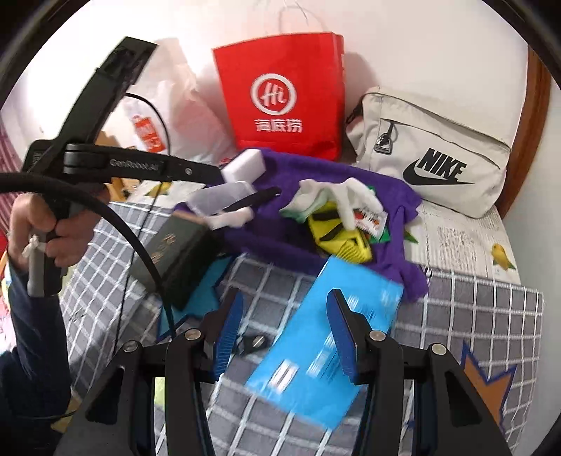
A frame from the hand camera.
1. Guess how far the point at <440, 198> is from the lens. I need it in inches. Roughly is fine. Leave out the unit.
13
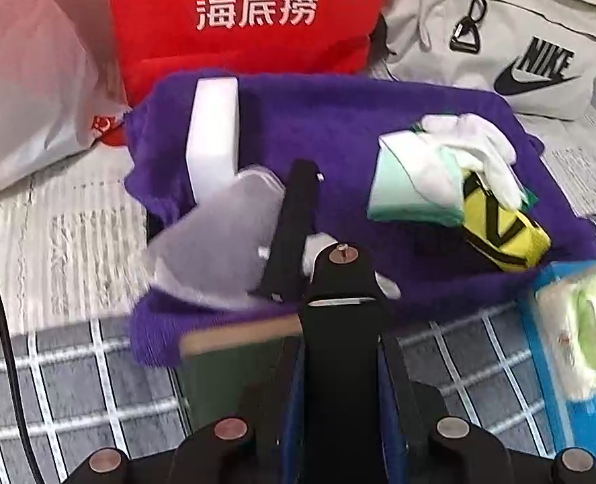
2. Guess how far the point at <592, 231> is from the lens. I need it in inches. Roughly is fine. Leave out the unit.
11
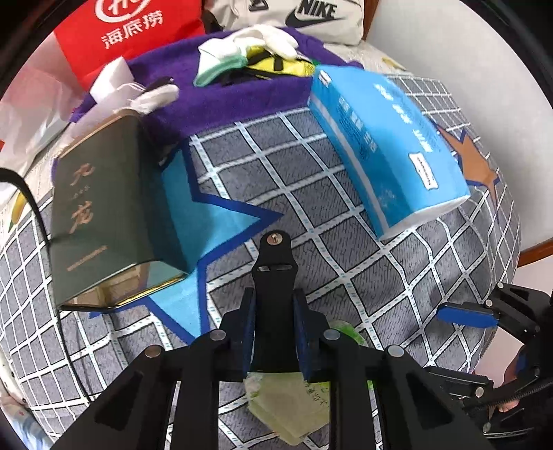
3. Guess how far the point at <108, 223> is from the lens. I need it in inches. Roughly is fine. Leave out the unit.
3
